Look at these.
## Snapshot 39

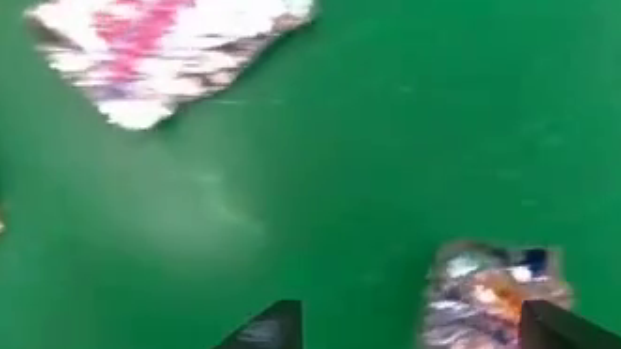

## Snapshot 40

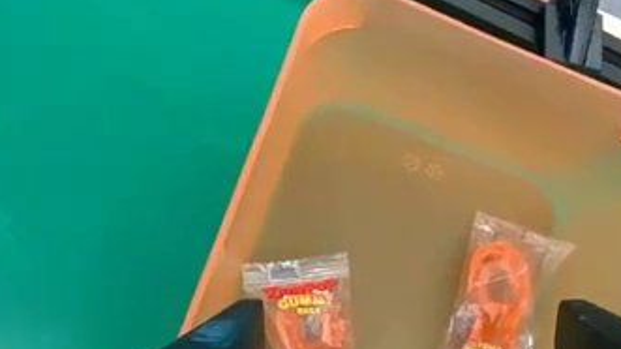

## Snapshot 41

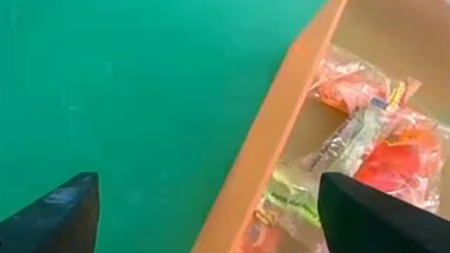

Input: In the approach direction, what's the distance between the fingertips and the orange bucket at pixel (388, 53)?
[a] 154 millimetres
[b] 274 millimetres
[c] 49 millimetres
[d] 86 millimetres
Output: a
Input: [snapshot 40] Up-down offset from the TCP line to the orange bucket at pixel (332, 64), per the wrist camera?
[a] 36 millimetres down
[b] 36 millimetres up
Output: b
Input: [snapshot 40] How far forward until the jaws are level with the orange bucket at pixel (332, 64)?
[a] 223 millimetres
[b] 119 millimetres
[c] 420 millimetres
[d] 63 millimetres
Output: b
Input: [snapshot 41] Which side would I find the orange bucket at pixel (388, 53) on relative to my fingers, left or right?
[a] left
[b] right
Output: b
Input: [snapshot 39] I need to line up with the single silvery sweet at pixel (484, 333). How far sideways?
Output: 13 millimetres right
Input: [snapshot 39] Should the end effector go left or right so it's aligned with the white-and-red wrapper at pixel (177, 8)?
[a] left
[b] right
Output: a
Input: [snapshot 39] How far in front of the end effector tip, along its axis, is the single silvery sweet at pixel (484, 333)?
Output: 14 millimetres
